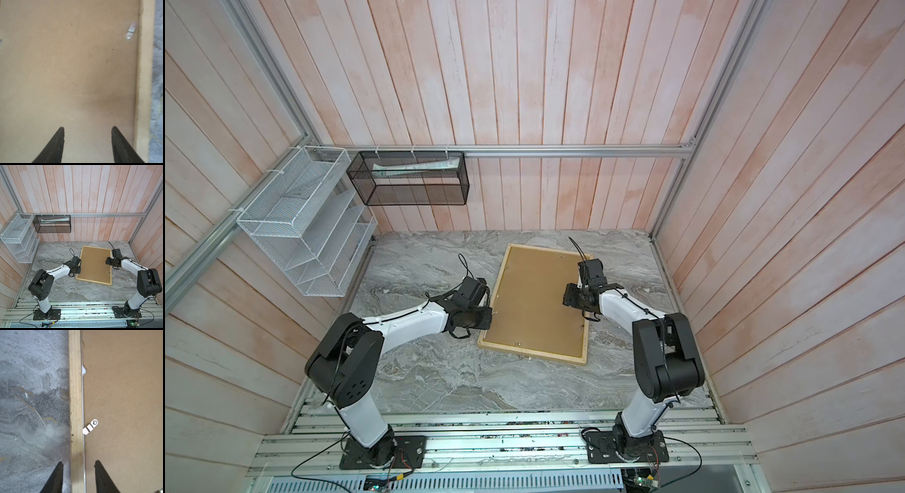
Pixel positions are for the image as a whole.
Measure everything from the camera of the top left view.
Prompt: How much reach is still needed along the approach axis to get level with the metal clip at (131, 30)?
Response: 0.091 m

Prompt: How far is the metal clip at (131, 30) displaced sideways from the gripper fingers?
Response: right 0.067 m

